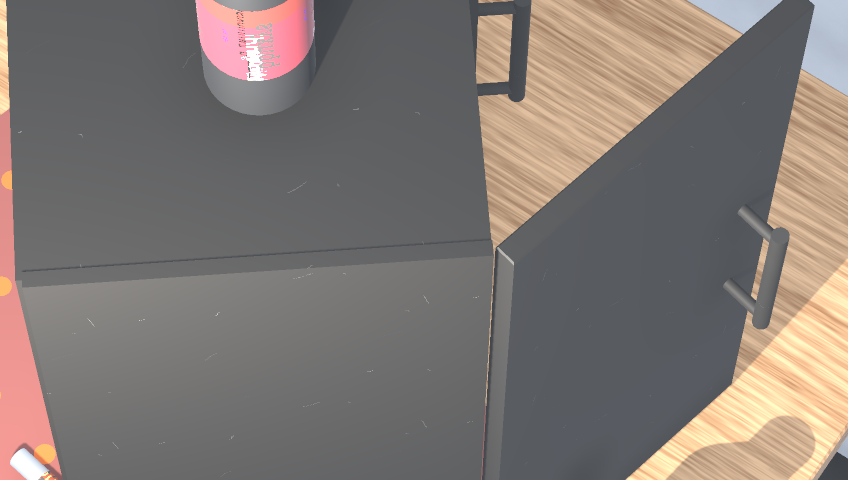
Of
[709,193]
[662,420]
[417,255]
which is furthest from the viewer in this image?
[662,420]

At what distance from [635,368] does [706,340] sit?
96 mm

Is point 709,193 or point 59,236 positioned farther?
point 709,193

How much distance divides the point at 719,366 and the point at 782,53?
0.443m

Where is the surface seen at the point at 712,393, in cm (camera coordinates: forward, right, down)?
(238.4, 19.2, 10.2)

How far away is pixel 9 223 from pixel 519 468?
1.568ft

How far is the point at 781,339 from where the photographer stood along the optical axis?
2423 millimetres

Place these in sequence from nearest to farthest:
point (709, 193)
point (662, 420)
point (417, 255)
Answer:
point (417, 255) → point (709, 193) → point (662, 420)

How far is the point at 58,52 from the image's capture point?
1.906m

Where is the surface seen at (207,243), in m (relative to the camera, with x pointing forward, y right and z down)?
(1.860, -0.112, 0.002)

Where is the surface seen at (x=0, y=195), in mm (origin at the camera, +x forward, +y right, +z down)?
(2464, -291, -31)

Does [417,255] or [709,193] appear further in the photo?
[709,193]

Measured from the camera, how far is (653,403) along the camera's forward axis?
2.285 meters

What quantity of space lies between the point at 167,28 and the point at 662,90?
0.663 m

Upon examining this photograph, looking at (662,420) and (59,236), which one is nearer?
(59,236)

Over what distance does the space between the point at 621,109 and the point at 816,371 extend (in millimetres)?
234

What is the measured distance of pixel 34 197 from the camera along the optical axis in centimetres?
187.0

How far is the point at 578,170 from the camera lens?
8.122 feet

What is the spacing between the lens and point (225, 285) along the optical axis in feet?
6.121

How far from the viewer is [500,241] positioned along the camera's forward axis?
96.56 inches

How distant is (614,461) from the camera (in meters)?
2.318

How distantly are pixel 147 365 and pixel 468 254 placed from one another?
208mm

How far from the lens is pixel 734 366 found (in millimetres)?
2375
